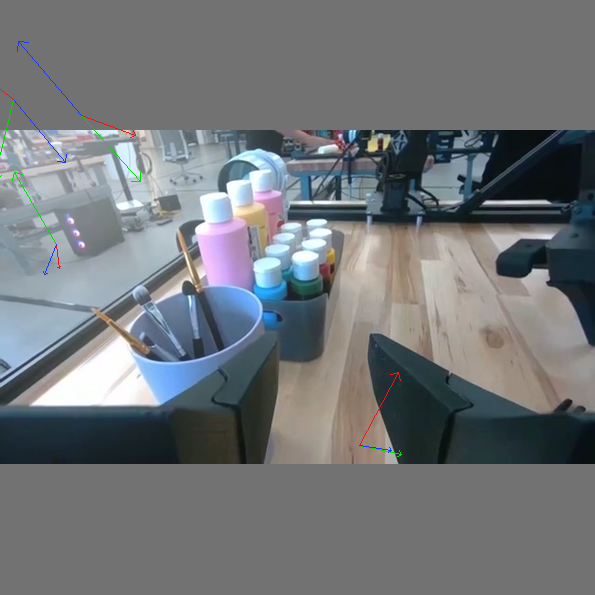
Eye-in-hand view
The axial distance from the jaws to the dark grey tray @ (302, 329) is 17.0 centimetres.
